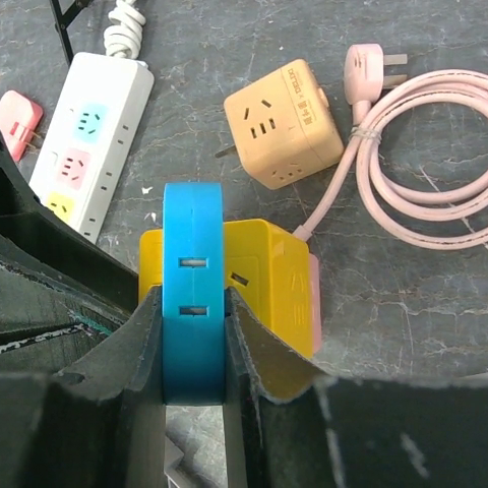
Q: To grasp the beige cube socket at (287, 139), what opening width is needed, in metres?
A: 0.059 metres.
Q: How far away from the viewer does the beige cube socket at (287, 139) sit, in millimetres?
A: 260 millimetres.
